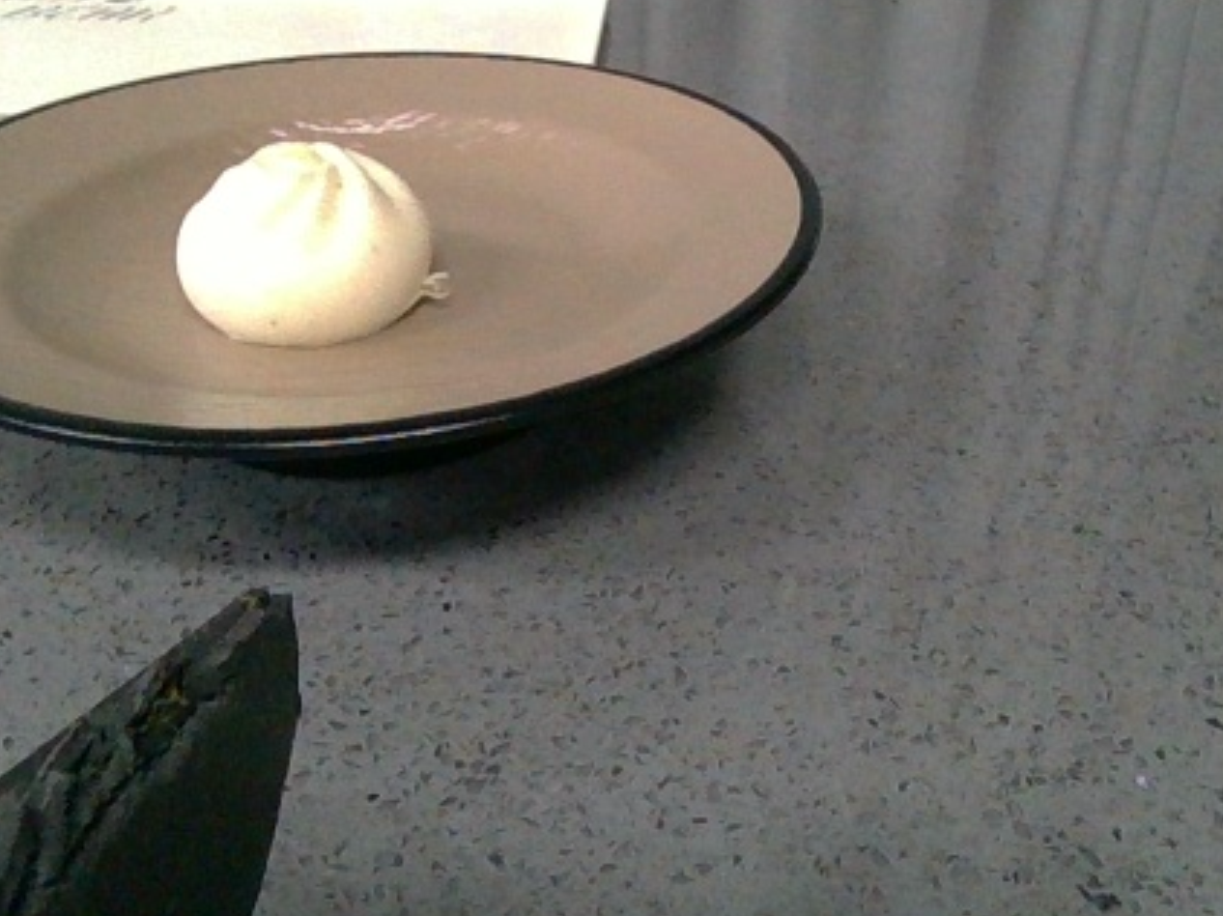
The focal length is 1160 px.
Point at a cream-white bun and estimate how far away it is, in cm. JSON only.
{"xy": [308, 244], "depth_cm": 25.0}
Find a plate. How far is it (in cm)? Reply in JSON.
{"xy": [624, 221], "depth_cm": 31.3}
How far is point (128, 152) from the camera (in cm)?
31.8
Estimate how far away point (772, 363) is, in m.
0.31
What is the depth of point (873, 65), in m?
0.56
